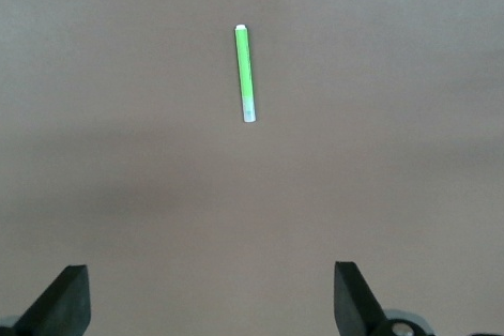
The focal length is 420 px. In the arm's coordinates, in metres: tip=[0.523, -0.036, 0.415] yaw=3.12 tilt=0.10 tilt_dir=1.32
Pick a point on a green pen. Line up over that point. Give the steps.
Green pen: at (242, 33)
Where the gripper would land: (239, 103)
Gap right in the image: about 0.006 m
Gap up in the image: about 0.096 m
Image right, in the arm's axes = (cos(yaw), sin(yaw)) = (cos(3.12), sin(3.12)) = (-1.000, 0.022)
Image up, in the arm's axes = (-sin(yaw), cos(yaw)) = (-0.022, -1.000)
Move = gap right * image right + gap up * image up = 0.006 * (-1.000, 0.022) + 0.096 * (-0.022, -1.000) = (-0.008, -0.096) m
New position = tip + move = (0.523, -0.036) + (-0.008, -0.096) = (0.515, -0.132) m
Distance to move = sqrt((-0.008)^2 + (-0.096)^2) = 0.096 m
Lined up already (within 0.02 m)? 0.096 >= 0.02, so no
